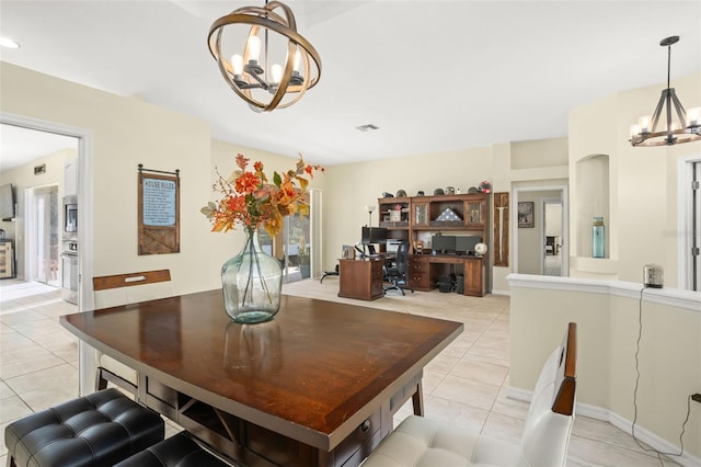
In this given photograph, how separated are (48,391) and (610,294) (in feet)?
14.1

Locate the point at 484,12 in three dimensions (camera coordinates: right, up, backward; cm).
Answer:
(102, 167, -252)

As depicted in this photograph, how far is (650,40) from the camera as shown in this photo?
290cm

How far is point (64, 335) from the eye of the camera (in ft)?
13.1

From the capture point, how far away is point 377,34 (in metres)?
2.78

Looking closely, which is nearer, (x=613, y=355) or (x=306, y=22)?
(x=613, y=355)

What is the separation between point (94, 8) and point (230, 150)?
3.99 meters

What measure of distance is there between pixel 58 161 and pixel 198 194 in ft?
13.7

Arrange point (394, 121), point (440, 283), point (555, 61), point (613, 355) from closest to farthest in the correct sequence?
point (613, 355) → point (555, 61) → point (394, 121) → point (440, 283)

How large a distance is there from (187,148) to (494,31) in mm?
3317

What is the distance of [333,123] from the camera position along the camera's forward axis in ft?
16.6

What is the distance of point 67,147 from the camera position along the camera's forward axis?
5.77m

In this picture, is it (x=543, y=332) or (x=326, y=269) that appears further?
(x=326, y=269)

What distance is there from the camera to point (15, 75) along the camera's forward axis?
2541 mm

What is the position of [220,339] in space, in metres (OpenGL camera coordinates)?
(-0.51, -0.42, -1.32)

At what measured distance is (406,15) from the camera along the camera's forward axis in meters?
2.54

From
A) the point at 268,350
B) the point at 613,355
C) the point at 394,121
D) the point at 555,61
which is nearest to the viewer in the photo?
the point at 268,350

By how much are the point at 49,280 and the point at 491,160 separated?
9.40m

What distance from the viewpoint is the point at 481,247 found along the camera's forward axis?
6.43 meters

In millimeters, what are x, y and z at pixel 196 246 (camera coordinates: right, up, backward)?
(-1836, -150, -3961)

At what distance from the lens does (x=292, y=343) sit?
128 centimetres

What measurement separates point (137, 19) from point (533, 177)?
617 centimetres
